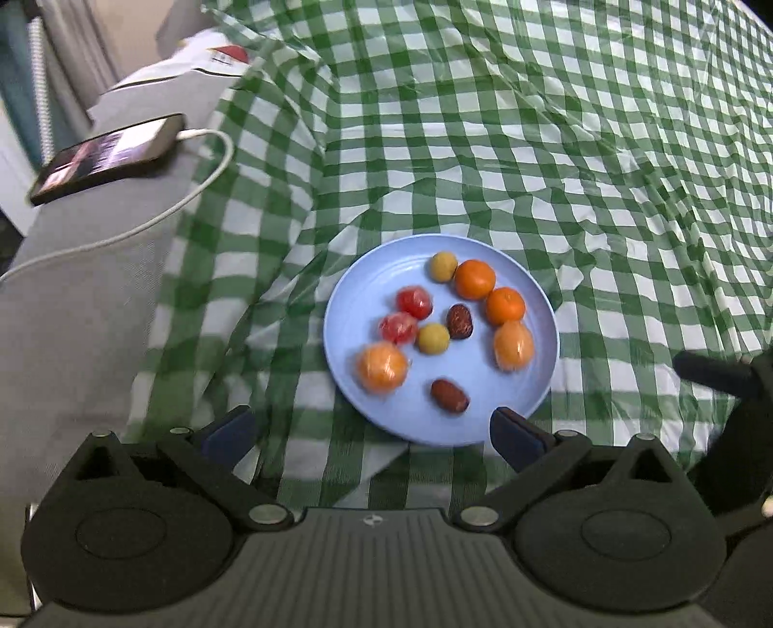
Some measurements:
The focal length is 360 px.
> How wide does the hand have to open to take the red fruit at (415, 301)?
Maybe 3.2 centimetres.
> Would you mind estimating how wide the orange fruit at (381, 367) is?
Roughly 3.8 centimetres.
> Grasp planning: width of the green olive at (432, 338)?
Looks like 2.7 centimetres.
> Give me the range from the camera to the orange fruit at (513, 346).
Roughly 27.4 centimetres.
